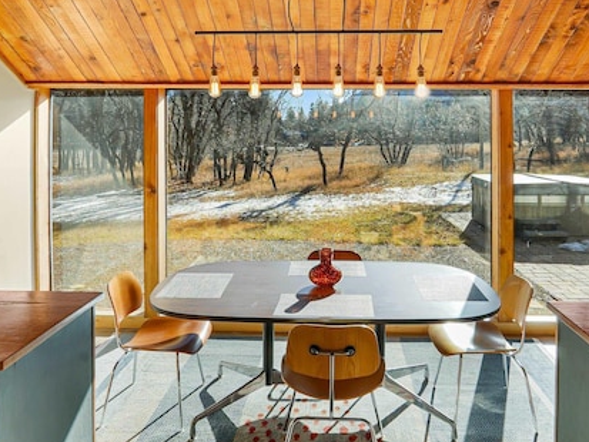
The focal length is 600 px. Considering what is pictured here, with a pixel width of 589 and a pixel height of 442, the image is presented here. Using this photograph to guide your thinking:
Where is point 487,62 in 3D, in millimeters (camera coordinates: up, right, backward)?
(1047, 1268, -3907)

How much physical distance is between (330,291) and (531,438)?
3.95 ft

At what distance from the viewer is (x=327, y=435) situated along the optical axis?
292 centimetres

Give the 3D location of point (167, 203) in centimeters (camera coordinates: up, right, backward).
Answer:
(14, -98, -471)

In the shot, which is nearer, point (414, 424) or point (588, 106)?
point (414, 424)

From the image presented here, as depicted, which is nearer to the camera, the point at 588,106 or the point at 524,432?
the point at 524,432

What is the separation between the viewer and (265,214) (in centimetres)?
471

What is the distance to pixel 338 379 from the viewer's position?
257 centimetres

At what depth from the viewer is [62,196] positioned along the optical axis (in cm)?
471

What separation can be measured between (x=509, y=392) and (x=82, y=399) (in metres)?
2.36

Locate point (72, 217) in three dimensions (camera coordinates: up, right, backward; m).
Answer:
(0.03, -1.70, -4.72)

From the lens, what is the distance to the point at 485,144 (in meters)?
4.48

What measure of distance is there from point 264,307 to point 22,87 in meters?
2.76

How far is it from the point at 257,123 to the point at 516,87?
191 centimetres

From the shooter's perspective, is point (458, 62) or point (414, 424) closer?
point (414, 424)

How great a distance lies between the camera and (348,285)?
10.2 feet

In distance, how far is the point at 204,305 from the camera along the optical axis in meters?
2.75

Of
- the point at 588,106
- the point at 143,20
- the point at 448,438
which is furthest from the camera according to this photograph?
the point at 588,106

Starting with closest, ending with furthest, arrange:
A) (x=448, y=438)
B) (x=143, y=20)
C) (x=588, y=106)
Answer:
(x=448, y=438) → (x=143, y=20) → (x=588, y=106)

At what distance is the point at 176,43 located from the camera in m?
3.85

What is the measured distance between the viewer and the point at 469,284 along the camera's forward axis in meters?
3.08

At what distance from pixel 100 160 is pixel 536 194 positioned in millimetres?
3308

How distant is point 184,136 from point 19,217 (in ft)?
4.29
